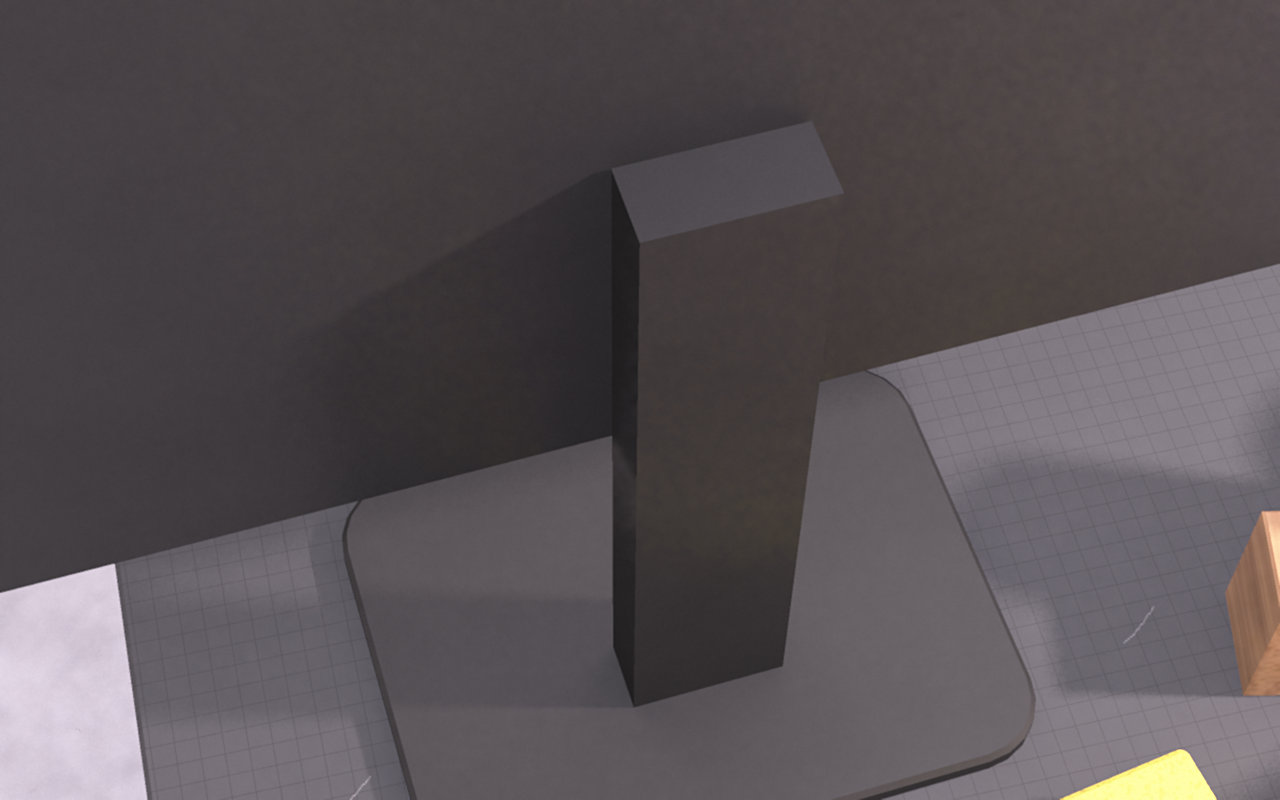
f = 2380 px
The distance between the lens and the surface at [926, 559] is 0.862 m.
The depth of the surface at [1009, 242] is 0.705 m.
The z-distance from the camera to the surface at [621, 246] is 0.628 m.
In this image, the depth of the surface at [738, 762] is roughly 0.818 m.
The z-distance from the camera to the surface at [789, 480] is 0.728 m.
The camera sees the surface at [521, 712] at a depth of 0.827 m.
